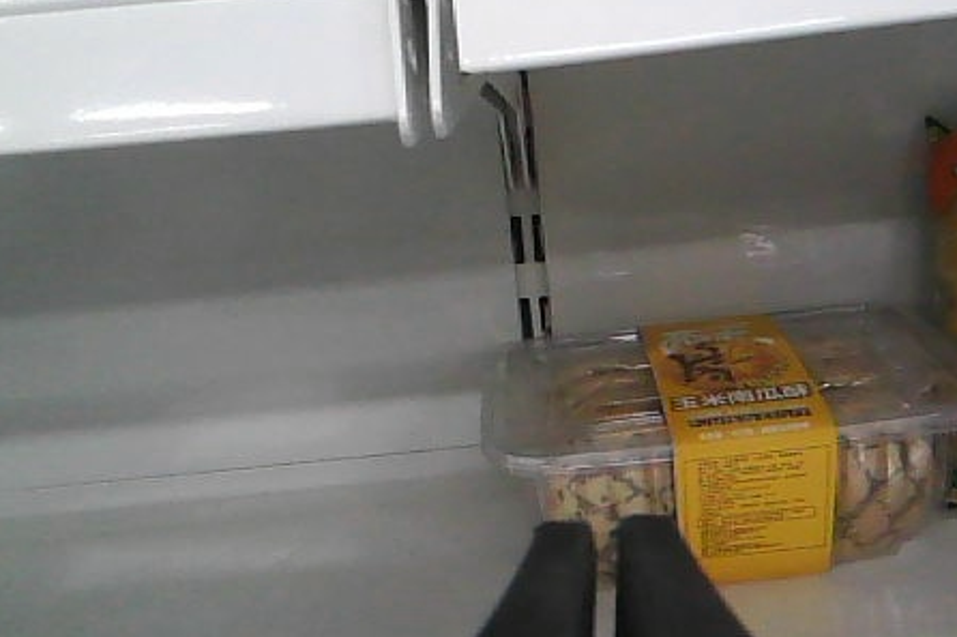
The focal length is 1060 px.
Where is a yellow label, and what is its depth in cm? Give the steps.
Position in the image: (754, 432)
Edge pixels: (675, 461), (835, 429)
Apparent span = √((835 - 675)² + (461 - 429)²) = 163 px
Physical span ≈ 7.1 cm
Depth = focal length · physical span / apparent span = 1060 · 7.1 / 163 = 46.2 cm
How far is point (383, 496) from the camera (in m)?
0.635
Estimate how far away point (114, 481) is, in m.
0.648
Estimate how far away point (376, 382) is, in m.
0.627
